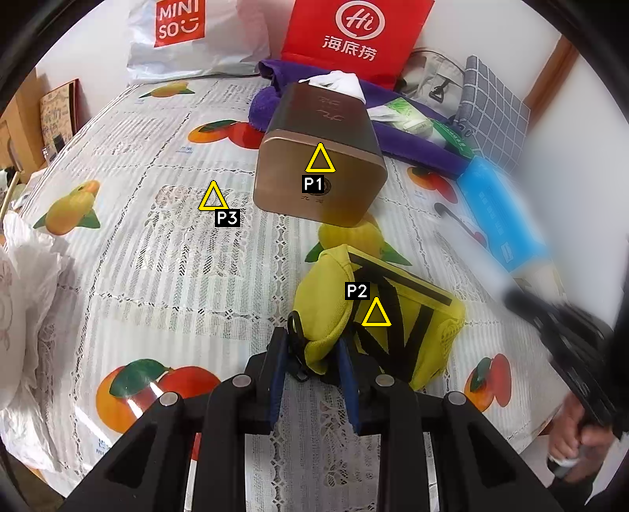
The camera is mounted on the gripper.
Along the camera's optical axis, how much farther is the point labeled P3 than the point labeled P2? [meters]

0.038 m

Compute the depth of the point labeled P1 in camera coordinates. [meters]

0.129 m

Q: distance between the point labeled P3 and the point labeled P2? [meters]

0.139 m

